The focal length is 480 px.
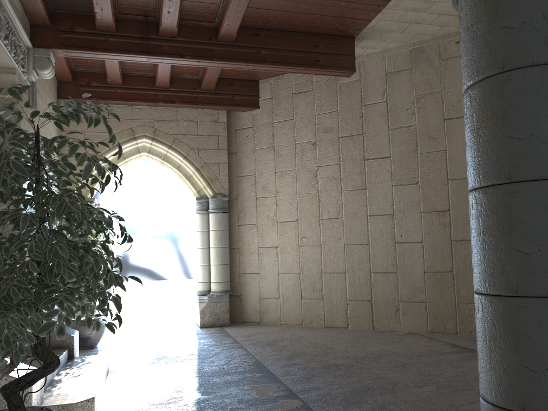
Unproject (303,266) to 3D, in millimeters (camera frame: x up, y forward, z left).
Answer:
(-788, 6145, -380)

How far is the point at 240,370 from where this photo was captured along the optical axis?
3826 millimetres

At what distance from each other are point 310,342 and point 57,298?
3.62 m

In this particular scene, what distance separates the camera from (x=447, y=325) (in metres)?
5.23

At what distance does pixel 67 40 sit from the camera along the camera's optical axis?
4.65m

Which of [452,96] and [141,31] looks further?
[452,96]

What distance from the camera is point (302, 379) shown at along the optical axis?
348 cm

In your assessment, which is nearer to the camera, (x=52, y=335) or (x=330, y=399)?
(x=330, y=399)

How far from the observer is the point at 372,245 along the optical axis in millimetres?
5720

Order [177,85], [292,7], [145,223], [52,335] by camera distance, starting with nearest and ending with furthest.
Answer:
[52,335], [292,7], [177,85], [145,223]

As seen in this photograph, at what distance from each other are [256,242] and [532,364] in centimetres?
563

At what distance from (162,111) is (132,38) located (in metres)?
1.67

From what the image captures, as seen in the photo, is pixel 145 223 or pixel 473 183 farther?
pixel 145 223

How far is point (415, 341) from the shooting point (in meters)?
4.84

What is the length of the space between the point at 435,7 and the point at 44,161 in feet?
13.7

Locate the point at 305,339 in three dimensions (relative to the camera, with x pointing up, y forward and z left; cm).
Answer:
(-145, 513, -34)

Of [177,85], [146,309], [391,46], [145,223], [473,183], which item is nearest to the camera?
[473,183]

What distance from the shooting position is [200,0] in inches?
181

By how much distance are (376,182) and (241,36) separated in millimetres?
2262

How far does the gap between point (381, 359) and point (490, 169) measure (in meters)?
3.37

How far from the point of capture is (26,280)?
1778mm

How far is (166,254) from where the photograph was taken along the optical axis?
26.4 ft

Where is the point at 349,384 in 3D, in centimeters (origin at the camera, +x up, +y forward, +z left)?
(-126, 331, -53)
